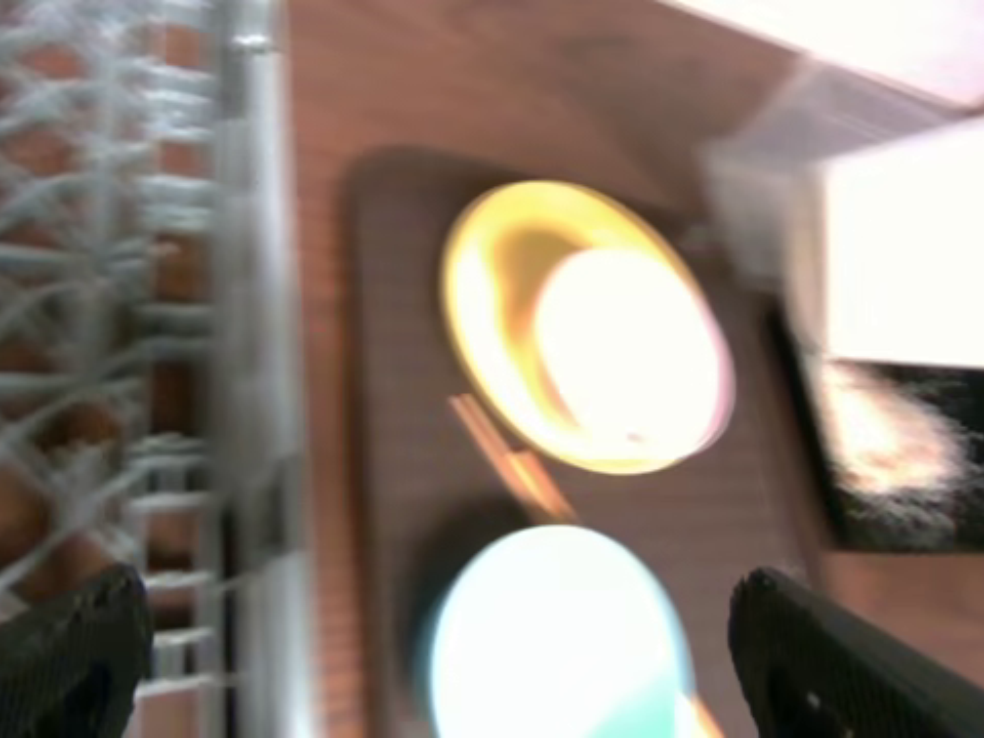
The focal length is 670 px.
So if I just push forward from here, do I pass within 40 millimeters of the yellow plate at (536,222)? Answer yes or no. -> no
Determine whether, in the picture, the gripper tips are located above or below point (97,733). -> above
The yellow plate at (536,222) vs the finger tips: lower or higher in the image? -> higher
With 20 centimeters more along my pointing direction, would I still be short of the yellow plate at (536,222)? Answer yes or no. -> yes
